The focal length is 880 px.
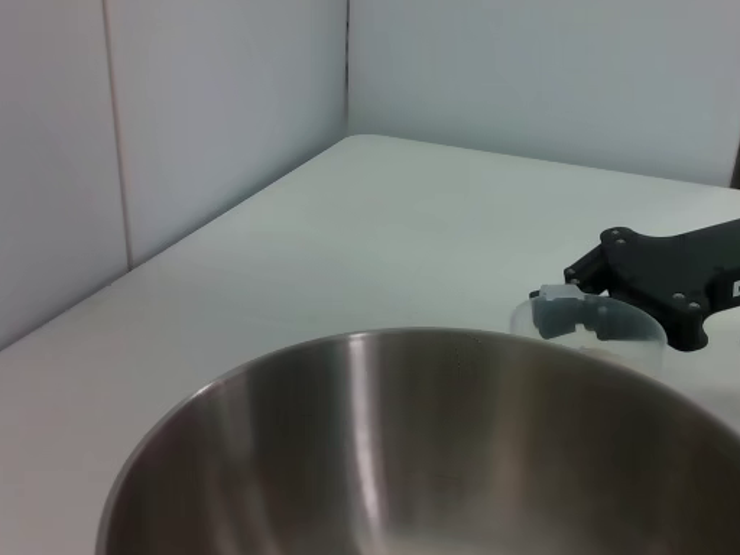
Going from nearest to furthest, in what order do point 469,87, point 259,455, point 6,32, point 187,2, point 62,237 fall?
1. point 259,455
2. point 6,32
3. point 62,237
4. point 187,2
5. point 469,87

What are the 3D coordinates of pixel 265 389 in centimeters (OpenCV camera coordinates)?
(-4.1, 4.4, 34.3)

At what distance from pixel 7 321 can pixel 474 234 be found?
348mm

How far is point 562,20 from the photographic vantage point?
820 mm

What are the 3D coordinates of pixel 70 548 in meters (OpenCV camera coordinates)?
(-0.129, 0.117, 0.385)

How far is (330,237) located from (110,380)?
0.775 ft

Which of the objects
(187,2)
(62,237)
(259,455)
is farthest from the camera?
(187,2)

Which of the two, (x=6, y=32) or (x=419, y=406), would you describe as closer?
(x=419, y=406)

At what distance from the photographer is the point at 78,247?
572 millimetres

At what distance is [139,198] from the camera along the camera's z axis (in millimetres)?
622

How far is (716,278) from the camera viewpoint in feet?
1.467

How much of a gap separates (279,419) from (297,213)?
0.398m

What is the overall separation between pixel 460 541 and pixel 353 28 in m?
0.654

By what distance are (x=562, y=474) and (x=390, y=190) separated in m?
0.463

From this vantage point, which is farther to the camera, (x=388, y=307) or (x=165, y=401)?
(x=388, y=307)

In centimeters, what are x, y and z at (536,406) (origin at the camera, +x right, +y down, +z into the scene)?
(6.7, 5.2, 35.5)

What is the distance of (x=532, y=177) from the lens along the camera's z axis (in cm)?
82.0

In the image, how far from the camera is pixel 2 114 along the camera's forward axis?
0.487 metres

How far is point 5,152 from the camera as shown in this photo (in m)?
0.495

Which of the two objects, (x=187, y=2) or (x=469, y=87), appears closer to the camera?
(x=187, y=2)

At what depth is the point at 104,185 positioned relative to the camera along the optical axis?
58.4 centimetres

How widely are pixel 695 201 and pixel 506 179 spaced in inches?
6.53

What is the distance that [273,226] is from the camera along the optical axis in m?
0.703
